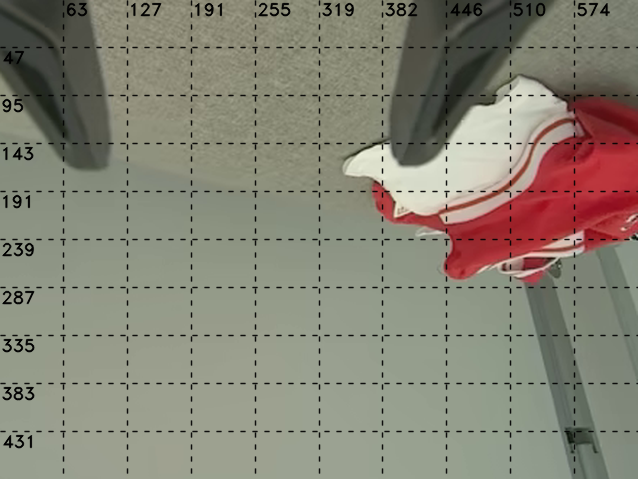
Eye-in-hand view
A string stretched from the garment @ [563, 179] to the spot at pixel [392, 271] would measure 48.6cm.
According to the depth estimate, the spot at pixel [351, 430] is 74.2cm from the camera.
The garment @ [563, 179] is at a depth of 38.8cm.
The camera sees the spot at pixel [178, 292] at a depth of 69.4cm.
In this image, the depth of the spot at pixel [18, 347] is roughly 58.7cm.
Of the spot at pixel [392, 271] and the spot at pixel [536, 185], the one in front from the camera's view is the spot at pixel [536, 185].
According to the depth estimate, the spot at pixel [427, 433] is 79.6cm from the camera.
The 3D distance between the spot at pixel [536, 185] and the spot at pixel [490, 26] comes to 34.5cm.
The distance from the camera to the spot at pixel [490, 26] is 8.2cm.
